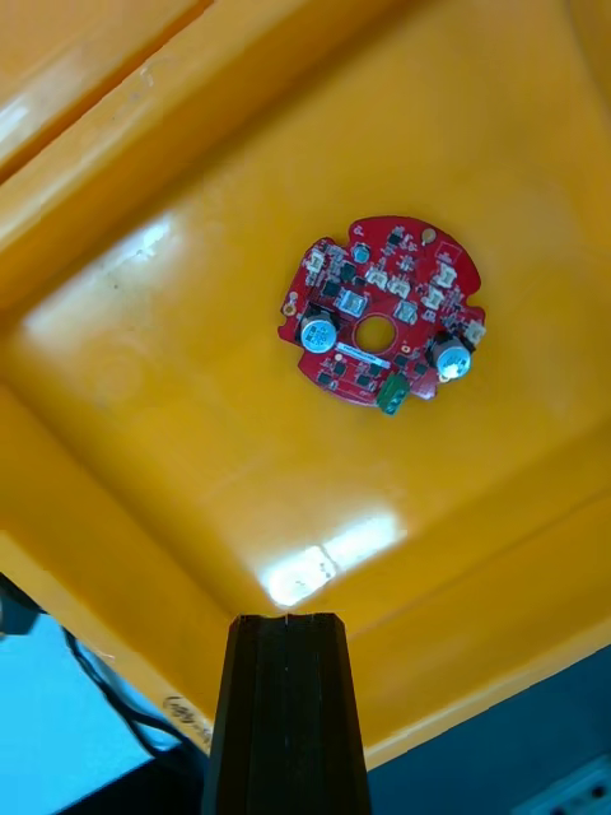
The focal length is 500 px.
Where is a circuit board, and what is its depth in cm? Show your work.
Location: (378, 317)
Edges: (298, 267), (471, 354)
Span in the image = sqrt((471 - 298)^2 + (354 - 267)^2) = 194 px
Actual span ≈ 8.6 cm
Distance from the camera = focal length * actual span / span in the image = 500 * 8.6 / 194 = 22.2 cm
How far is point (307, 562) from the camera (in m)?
0.288
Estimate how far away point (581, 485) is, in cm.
27.8
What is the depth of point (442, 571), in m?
0.293
